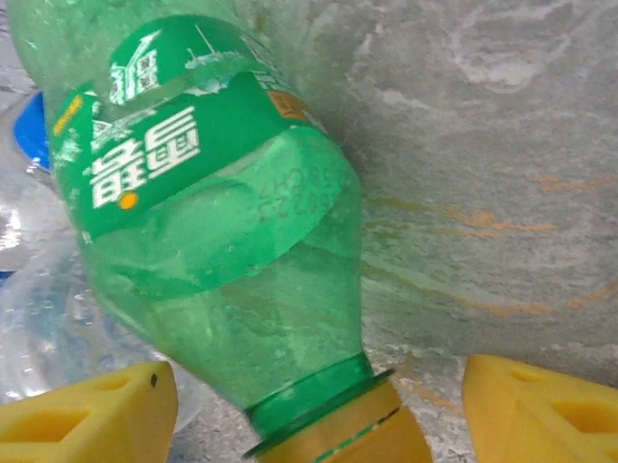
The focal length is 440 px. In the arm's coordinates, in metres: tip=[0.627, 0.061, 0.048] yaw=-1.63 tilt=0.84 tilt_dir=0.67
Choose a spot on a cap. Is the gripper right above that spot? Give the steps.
Cap: at (341, 454)
Going straight down, the gripper lands at: (373, 361)
Gap right in the image ≈ 0.016 m (measured parallel to the ground, though from here the point appears left of the landing spot)
Gap up in the image ≈ -0.006 m
Image right, in the arm's axes = (cos(yaw), sin(yaw)) = (cos(-1.63), sin(-1.63)) = (-0.059, -0.998)
Image up, in the arm's axes = (-sin(yaw), cos(yaw)) = (0.998, -0.059)
Move = gap right · image right + gap up · image up = 0.016 · (-0.059, -0.998) + (-0.006) · (0.998, -0.059) = (-0.007, -0.016) m
Goal = tip + move = (0.627, 0.061) + (-0.007, -0.016) = (0.620, 0.045) m
Distance to move = √((-0.007)² + (-0.016)²) = 0.017 m
Lined up (within 0.02 m)? 0.017 < 0.02, so yes
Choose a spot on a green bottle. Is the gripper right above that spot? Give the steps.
Green bottle: at (213, 191)
Going straight down, the gripper lands at: (373, 361)
Gap right in the image ≈ 0.004 m
Gap up in the image ≈ 0.035 m
Image right, in the arm's axes = (cos(yaw), sin(yaw)) = (cos(-1.63), sin(-1.63)) = (-0.059, -0.998)
Image up, in the arm's axes = (-sin(yaw), cos(yaw)) = (0.998, -0.059)
Move = gap right · image right + gap up · image up = 0.004 · (-0.059, -0.998) + 0.035 · (0.998, -0.059) = (0.035, -0.006) m
Goal = tip + move = (0.627, 0.061) + (0.035, -0.006) = (0.662, 0.055) m
Distance to move = √(0.035² + (-0.006)²) = 0.036 m
Lined up (within 0.02 m)? 0.036 ≥ 0.02, so no
